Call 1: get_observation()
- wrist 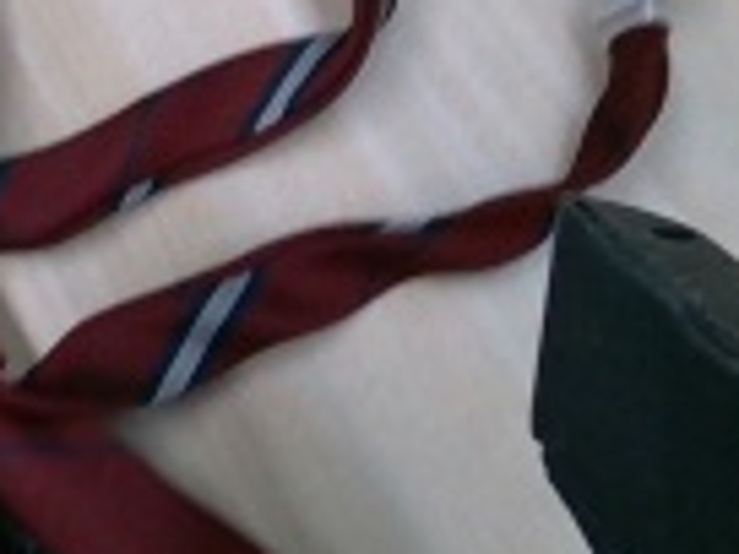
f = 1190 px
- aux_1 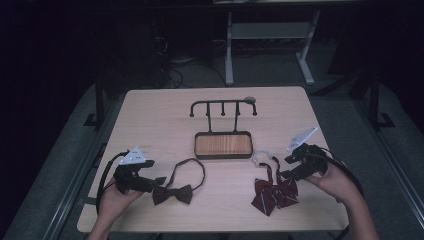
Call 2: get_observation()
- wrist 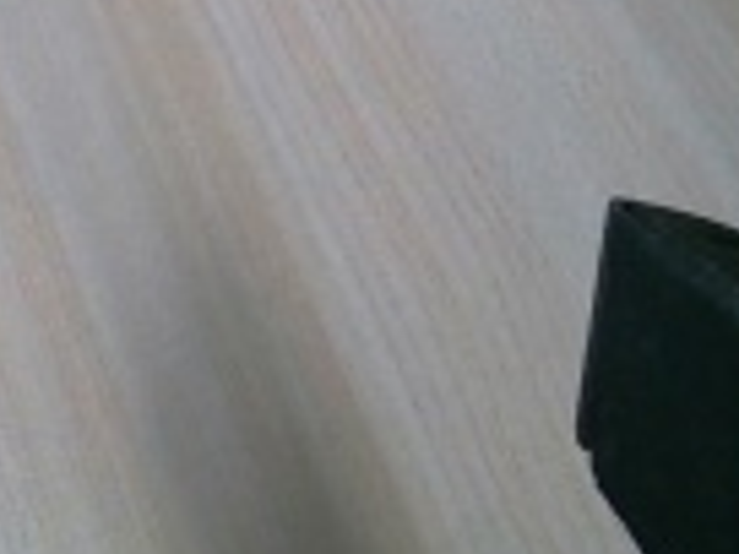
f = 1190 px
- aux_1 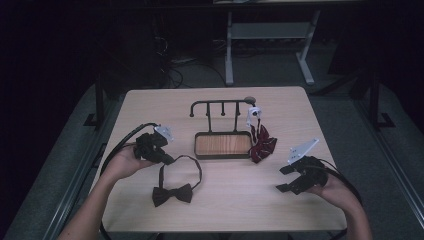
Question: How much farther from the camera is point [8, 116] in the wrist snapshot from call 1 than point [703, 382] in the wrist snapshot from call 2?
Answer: 7.7 centimetres.

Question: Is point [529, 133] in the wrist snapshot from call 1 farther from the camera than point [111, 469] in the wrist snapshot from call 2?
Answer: Yes.

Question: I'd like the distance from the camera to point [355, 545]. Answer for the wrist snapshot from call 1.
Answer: 16.8 centimetres.

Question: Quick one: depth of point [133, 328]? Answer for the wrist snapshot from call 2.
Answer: 15.5 centimetres.

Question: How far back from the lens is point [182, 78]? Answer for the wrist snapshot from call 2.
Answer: 16.3 centimetres.

